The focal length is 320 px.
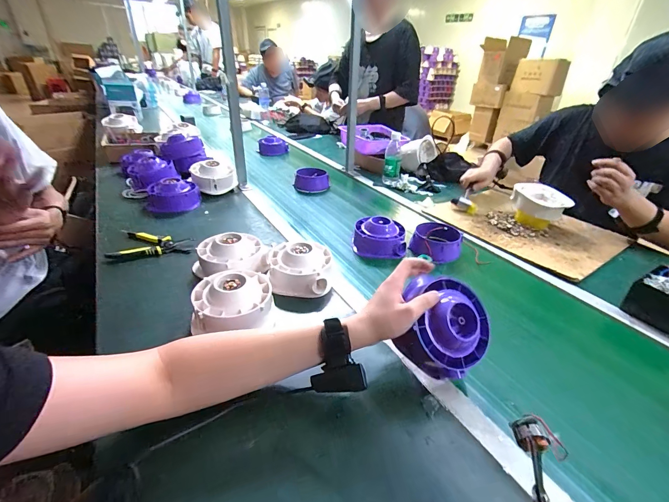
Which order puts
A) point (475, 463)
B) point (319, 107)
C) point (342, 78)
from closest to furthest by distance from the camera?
point (475, 463) → point (342, 78) → point (319, 107)

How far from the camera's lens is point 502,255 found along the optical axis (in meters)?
0.811

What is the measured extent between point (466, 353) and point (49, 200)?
3.143 ft

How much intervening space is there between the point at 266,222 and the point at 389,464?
67.3 cm

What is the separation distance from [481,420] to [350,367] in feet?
0.628

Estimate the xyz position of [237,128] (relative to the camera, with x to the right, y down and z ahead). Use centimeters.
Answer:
(-31.6, -40.3, 106.4)

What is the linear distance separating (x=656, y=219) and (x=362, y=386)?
90.5 cm

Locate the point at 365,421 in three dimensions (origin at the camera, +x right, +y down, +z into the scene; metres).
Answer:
(0.041, 0.222, 0.423)

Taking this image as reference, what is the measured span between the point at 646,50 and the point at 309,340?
1.066 meters

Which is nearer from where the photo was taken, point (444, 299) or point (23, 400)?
point (23, 400)

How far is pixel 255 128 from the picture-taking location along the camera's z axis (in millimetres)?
1960

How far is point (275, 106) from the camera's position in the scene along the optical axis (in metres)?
2.499

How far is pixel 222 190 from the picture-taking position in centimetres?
103.7

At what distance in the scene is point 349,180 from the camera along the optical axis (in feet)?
4.049

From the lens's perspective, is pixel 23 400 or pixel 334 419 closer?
pixel 23 400

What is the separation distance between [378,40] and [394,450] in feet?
5.668

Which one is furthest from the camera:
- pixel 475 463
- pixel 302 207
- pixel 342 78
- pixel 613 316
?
pixel 342 78

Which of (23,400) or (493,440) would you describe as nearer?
(23,400)

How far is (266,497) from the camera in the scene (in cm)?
34.7

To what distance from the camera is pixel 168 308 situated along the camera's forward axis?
1.980 feet

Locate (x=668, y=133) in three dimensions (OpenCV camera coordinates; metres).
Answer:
(0.883, -0.311, 0.832)

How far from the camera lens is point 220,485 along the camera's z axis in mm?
350

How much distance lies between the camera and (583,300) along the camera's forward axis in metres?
0.670
